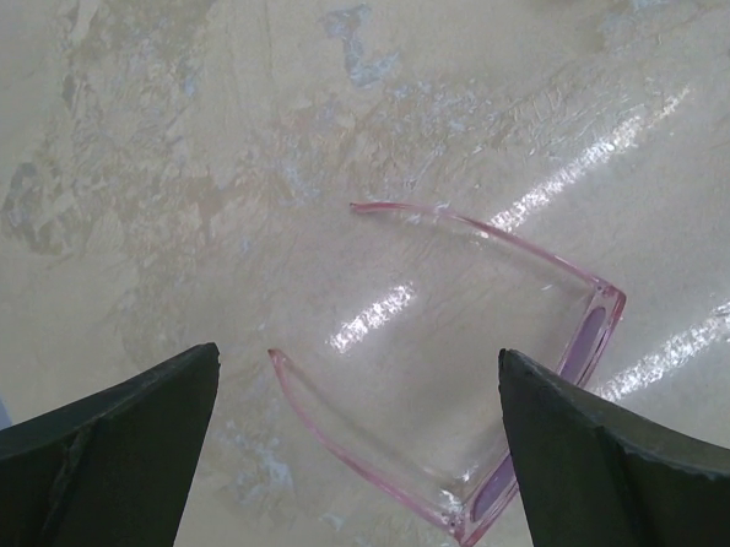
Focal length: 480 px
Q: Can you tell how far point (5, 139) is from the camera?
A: Maybe 362 millimeters.
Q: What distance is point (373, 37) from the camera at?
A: Close to 294 millimeters.
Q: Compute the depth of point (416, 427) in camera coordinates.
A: Depth: 274 millimeters.
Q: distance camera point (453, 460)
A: Close to 268 millimeters.
